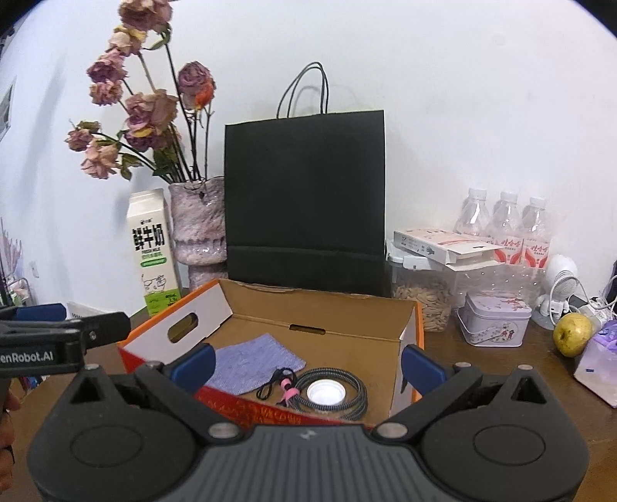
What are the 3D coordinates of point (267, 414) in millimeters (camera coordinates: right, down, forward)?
(-35, 111, 214)

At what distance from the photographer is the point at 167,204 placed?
0.462 metres

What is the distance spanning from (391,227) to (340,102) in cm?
24.1

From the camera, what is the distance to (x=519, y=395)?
6.9 centimetres

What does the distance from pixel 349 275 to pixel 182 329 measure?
10.24 inches

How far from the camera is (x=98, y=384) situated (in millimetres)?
64

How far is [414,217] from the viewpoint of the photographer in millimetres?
472

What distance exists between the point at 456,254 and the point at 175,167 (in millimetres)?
457

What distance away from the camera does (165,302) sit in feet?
1.612

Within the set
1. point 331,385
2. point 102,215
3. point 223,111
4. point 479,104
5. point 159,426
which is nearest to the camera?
point 159,426

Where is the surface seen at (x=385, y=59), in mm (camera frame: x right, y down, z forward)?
(132, -379, 377)

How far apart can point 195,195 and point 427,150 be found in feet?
1.295

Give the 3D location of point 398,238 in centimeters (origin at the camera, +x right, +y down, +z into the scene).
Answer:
(13.9, -6.3, 43.3)

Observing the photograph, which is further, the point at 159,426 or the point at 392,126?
the point at 392,126

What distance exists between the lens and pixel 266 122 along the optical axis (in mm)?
379

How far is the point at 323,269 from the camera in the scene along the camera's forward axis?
423 mm

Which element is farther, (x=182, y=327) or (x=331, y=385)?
(x=182, y=327)

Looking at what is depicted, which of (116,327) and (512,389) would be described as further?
(116,327)

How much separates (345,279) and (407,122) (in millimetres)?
289

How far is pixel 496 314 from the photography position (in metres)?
0.350

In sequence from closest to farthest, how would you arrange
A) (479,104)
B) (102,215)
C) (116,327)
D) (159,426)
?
(159,426) → (116,327) → (479,104) → (102,215)

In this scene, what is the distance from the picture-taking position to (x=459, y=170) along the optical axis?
16.46 inches

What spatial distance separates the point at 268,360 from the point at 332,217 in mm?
212
